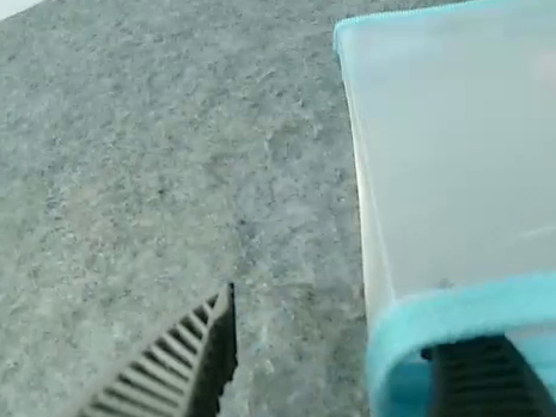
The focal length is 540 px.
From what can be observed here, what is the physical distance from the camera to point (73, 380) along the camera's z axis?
20.3cm

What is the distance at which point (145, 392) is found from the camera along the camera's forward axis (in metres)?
0.092

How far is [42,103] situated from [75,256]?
0.339ft

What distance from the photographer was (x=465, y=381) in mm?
92

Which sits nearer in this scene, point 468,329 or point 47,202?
point 468,329

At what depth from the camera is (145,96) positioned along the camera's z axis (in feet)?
0.896

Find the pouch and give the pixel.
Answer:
(509, 195)

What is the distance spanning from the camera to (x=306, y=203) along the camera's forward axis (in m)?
0.216

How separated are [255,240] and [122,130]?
0.097 metres

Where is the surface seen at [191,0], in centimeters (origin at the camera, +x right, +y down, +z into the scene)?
(-4.9, -11.8, 30.9)

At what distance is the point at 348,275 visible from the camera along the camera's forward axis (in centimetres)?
19.6

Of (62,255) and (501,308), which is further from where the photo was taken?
(62,255)

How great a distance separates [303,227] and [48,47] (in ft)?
0.664

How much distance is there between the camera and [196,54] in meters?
0.282

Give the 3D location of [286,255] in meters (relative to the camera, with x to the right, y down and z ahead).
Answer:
(0.003, 0.018, 0.207)

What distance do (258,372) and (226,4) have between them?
20.4cm

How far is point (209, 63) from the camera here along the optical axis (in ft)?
0.903

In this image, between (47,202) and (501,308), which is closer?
(501,308)
